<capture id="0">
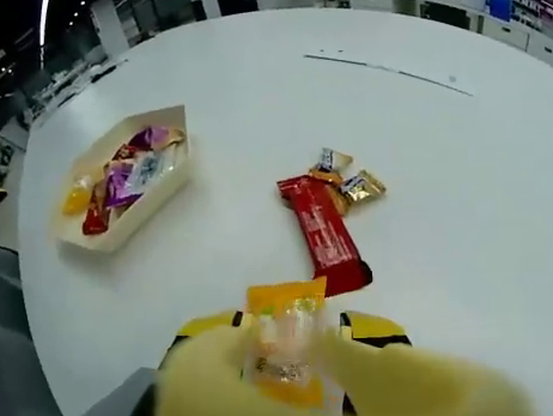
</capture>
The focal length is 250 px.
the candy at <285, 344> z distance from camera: 111 mm
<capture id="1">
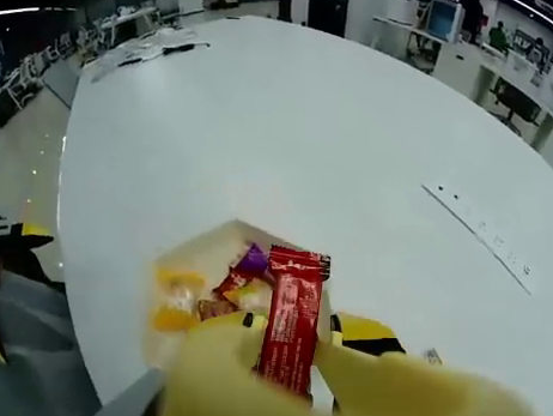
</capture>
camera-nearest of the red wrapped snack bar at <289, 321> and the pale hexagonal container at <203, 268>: the red wrapped snack bar
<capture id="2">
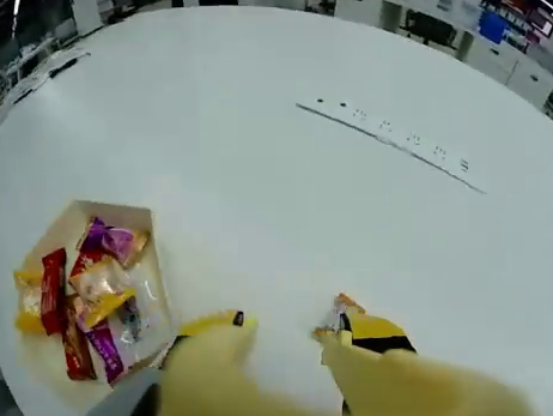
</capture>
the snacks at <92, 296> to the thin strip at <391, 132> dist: 383 mm
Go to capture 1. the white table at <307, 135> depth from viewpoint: 458 mm
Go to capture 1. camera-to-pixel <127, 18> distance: 3300 mm
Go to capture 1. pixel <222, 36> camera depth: 979 mm
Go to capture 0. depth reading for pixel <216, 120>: 294 mm
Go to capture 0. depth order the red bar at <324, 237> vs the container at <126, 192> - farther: the container
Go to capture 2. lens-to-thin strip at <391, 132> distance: 308 mm
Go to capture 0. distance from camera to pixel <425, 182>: 178 mm
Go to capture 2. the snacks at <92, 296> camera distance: 153 mm
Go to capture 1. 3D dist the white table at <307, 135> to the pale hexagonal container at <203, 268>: 308 mm
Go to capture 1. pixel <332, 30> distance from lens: 2094 mm
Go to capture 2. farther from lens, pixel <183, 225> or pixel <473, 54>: pixel <473, 54>
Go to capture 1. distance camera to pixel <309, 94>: 563 mm
